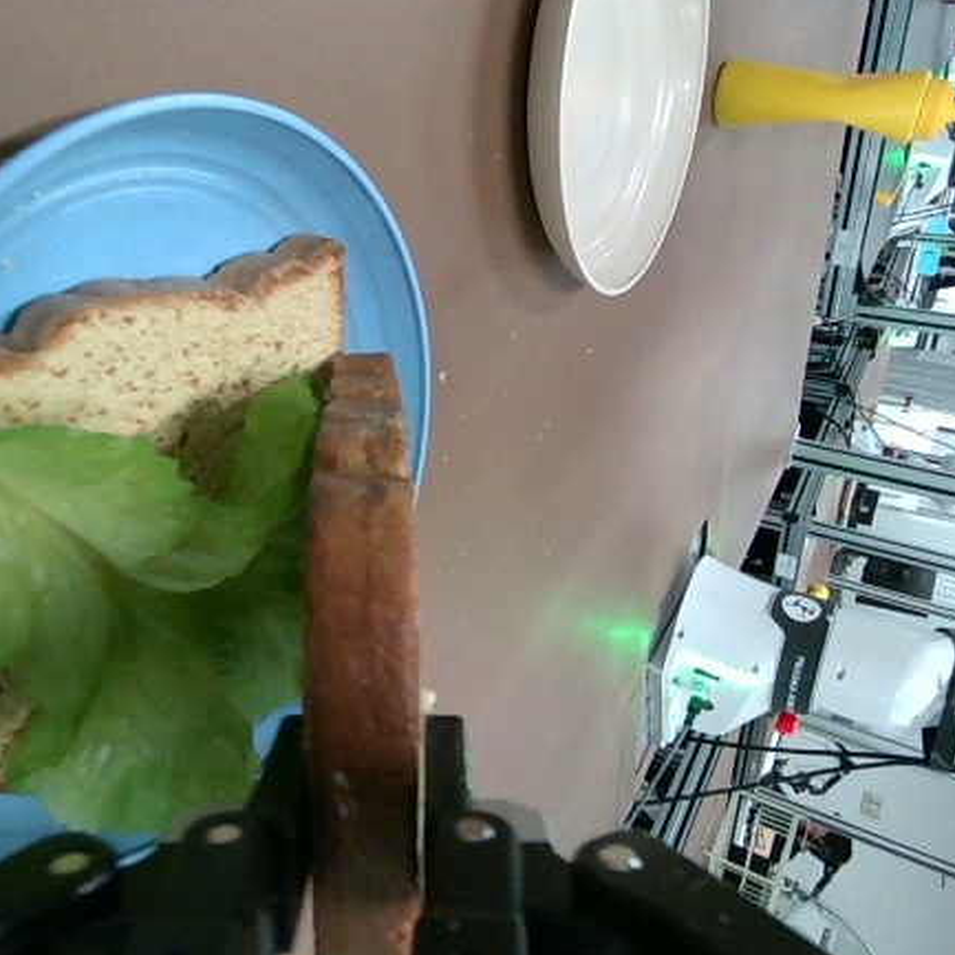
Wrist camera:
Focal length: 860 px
if the hand moves 0.1 m straight ahead, does it still fall short of the beige plate at 623,89
Return a boolean.
Answer:
true
I need the approach-axis distance from the fingertips to the blue plate at 157,177.
Answer:
0.06 m
Which vertical adjustment, up or down in the camera picture, aims the jaws straight at the beige plate at 623,89?
Answer:
up
What is the vertical displacement of the top bread slice at 365,634 from the gripper axis in the end effector's frame?
Answer:
0.04 m up
How far should you strafe to line up with the beige plate at 623,89?
Answer:
0.12 m to the right
